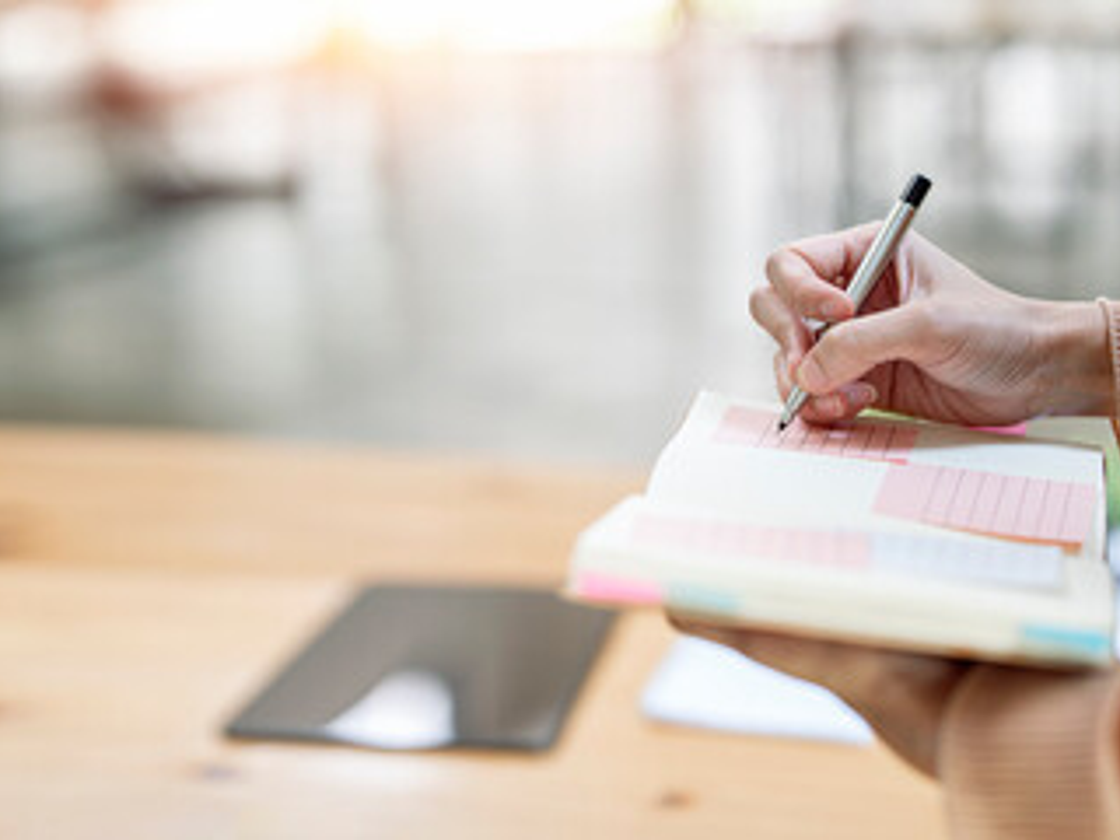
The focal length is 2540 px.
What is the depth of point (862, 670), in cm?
91.4
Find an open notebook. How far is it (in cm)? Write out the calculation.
Position in the image: (869, 533)
Edges: (582, 533), (1100, 554)
Apparent size = √((1100 - 582)² + (554 - 533)²) = 518 px
Real size ≈ 19.1 cm
Distance = focal length · real size / apparent size = 2540 · 19.1 / 518 = 93.7 cm
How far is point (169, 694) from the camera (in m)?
1.39
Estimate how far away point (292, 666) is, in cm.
142.0
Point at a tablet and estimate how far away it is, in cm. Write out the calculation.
Position in the image: (435, 670)
Edges: (229, 722), (600, 645)
Apparent size = √((600 - 229)² + (722 - 645)²) = 379 px
Real size ≈ 21.0 cm
Distance = focal length · real size / apparent size = 2540 · 21.0 / 379 = 140.7 cm
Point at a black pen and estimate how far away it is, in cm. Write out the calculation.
Position in the image: (869, 271)
Edges: (778, 428), (922, 176)
Apparent size = √((922 - 778)² + (428 - 176)²) = 290 px
Real size ≈ 12.2 cm
Distance = focal length · real size / apparent size = 2540 · 12.2 / 290 = 106.9 cm
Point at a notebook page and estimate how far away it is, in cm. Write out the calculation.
Position in the image: (876, 474)
Edges: (663, 456), (1100, 491)
Apparent size = √((1100 - 663)² + (491 - 456)²) = 438 px
Real size ≈ 17.8 cm
Distance = focal length · real size / apparent size = 2540 · 17.8 / 438 = 103.2 cm
